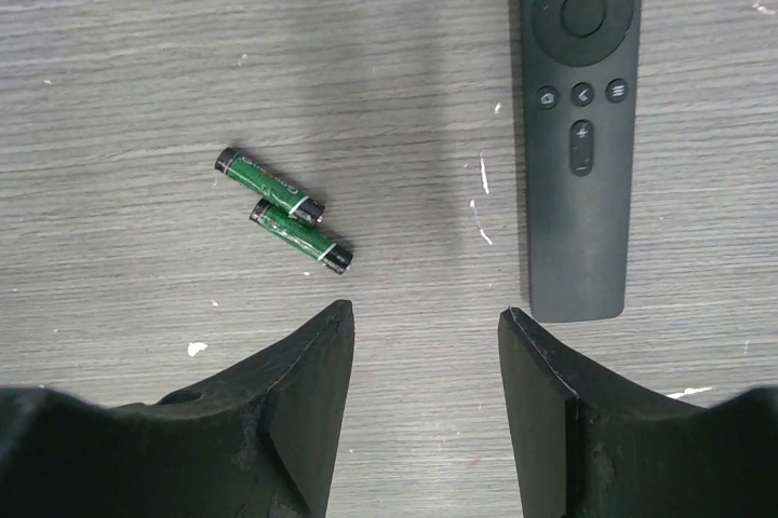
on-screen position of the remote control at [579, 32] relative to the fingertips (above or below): above
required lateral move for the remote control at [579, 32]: right
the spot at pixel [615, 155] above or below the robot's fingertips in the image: above
